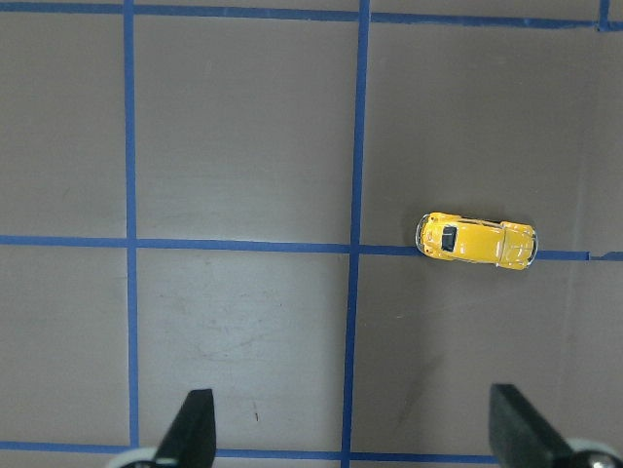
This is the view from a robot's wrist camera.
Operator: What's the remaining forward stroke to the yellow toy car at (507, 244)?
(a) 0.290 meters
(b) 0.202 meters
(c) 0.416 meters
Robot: (a)
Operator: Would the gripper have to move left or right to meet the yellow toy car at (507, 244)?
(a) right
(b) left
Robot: (a)
